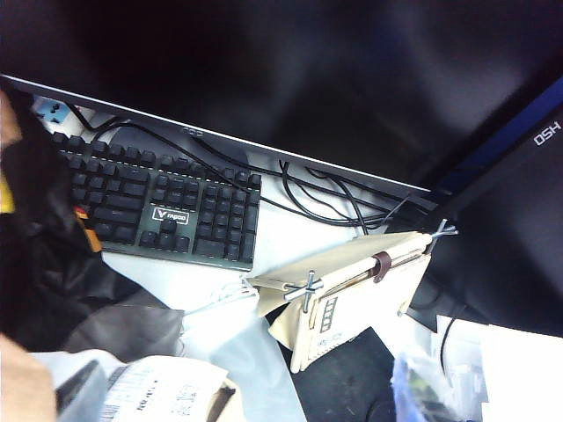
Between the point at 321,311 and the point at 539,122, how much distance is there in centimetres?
28.4

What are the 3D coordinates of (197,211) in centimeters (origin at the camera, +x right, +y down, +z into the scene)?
(-11.6, 0.2, 51.9)

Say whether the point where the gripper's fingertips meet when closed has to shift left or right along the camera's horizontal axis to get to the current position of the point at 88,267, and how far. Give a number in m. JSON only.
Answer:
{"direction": "left", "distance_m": 0.154}

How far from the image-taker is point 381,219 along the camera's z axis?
647mm

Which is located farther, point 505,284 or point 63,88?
point 505,284

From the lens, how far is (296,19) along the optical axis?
1.094 feet

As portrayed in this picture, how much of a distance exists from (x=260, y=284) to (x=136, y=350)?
0.186m

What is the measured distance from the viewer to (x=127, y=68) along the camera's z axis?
38.4 cm

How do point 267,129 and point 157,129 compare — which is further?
point 157,129

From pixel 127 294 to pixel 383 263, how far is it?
260 mm

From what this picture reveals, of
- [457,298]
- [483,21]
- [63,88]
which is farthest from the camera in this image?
[457,298]

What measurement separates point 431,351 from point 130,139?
1.702ft

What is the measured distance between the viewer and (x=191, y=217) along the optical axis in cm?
51.4

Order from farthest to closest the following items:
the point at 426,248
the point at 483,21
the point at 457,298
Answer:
the point at 457,298, the point at 426,248, the point at 483,21

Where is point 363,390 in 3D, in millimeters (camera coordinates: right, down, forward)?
(99, 233, 517)

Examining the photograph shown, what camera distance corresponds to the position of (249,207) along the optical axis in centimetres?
53.6

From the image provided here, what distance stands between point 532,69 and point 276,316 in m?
0.376

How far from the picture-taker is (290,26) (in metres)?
0.339

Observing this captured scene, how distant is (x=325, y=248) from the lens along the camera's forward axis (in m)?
0.601

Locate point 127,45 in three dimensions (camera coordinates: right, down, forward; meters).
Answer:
(-0.144, -0.148, 0.363)

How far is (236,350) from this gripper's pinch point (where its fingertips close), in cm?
41.6

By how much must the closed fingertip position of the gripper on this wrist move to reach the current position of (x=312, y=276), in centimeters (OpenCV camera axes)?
(3.4, 2.8, 29.1)

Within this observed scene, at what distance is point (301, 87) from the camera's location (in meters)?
0.392

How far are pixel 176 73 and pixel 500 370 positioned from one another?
0.470 metres

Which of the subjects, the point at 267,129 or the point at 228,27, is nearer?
the point at 228,27

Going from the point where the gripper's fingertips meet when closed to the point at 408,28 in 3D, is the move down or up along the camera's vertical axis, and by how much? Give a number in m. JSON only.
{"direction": "up", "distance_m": 0.188}

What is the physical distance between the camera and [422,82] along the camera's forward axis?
0.380 metres
